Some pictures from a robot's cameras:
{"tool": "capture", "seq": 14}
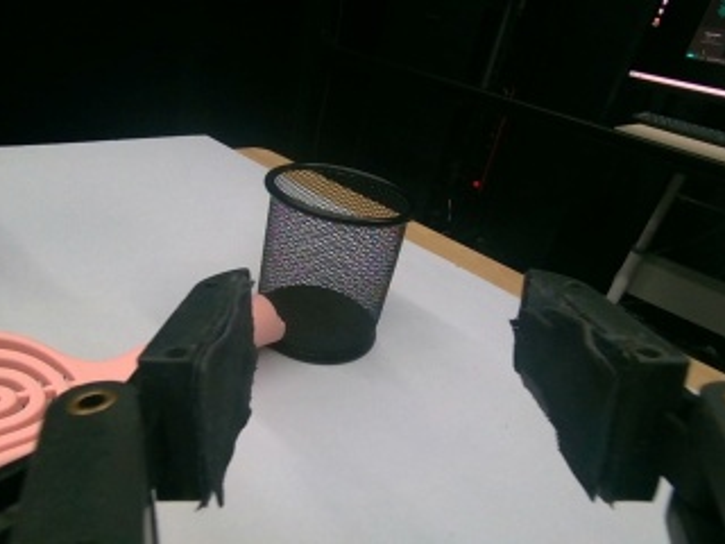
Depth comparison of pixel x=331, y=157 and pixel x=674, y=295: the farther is pixel x=331, y=157.
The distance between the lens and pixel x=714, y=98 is 4 feet.
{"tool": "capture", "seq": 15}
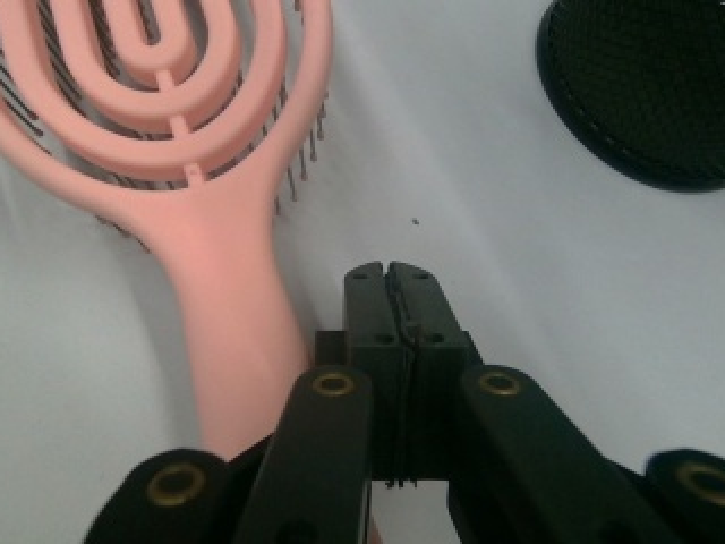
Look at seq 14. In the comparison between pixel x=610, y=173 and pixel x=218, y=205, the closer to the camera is pixel x=218, y=205.
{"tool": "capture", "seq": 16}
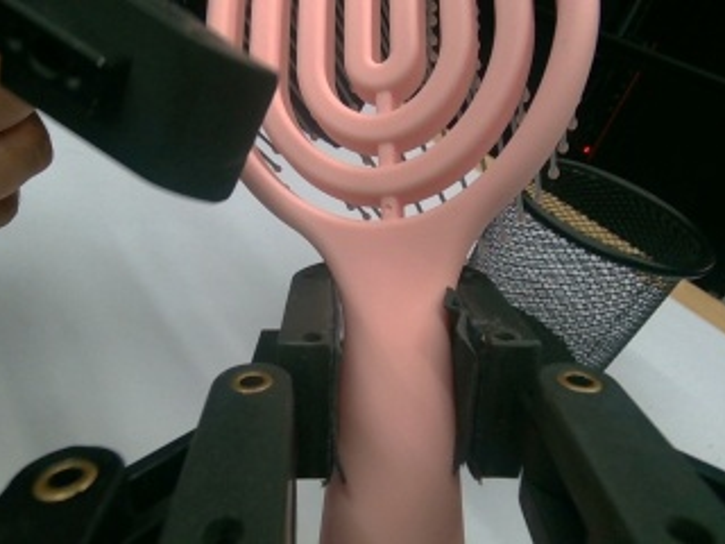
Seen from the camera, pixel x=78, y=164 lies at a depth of 1 foot.
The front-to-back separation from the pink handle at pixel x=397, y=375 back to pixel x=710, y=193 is 5 feet.
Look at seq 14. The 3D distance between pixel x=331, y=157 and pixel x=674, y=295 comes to 4 feet.
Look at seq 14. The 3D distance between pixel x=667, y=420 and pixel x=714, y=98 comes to 5 feet.
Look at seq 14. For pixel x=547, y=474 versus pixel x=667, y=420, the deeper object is pixel x=547, y=474.
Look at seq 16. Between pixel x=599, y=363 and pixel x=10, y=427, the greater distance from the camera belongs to pixel x=599, y=363.
